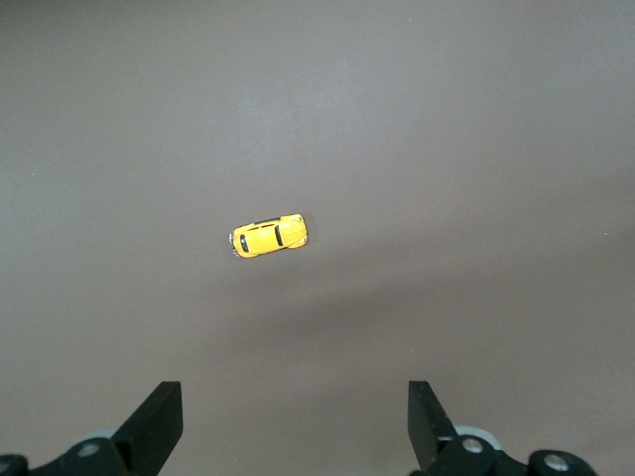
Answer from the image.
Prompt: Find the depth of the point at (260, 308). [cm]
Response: Depth: 58.4 cm.

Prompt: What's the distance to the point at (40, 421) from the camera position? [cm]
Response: I'd say 60.9 cm.

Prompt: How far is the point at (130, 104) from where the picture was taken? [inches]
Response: Somewhere near 20.9 in.

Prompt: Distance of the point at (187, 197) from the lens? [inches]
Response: The depth is 21.8 in.

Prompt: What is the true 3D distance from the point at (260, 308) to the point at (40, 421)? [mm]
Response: Just about 403 mm.

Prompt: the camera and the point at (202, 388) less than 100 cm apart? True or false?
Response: True.

